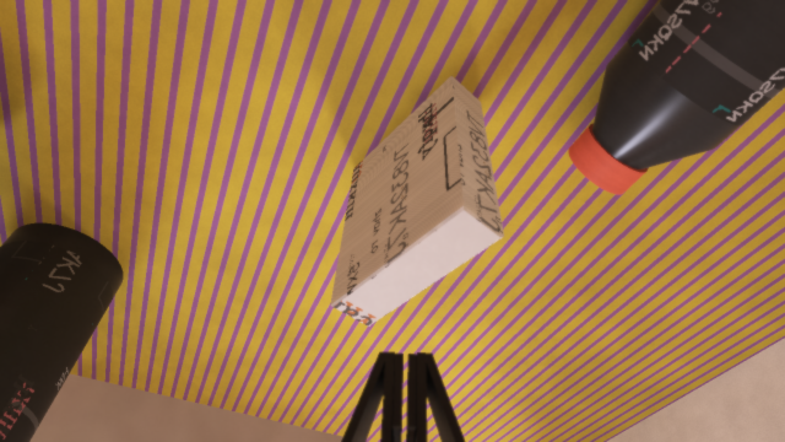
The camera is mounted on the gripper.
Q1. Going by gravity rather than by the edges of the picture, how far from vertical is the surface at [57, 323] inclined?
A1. 0 deg

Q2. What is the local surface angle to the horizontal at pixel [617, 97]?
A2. 72 deg

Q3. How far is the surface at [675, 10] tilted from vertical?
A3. 9 deg

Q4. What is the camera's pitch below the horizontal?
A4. 48 deg

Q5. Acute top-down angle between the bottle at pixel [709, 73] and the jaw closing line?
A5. 63 deg

